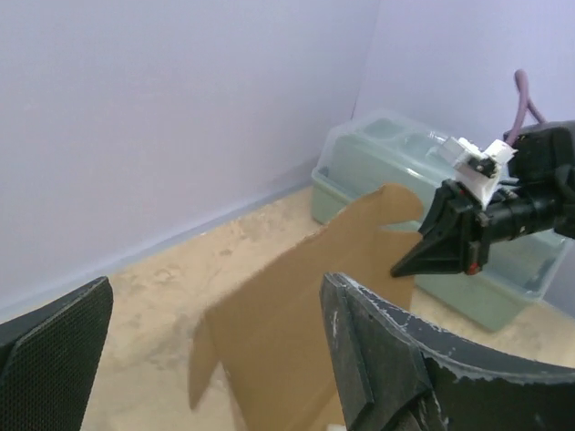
<question>How far does the hand need to go straight ahead to be even with the cardboard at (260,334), in cm? Roughly is fine.</question>
<answer>7</answer>
<question>With respect to the gripper, is the cardboard located on the left or on the right?</question>
<answer>right</answer>
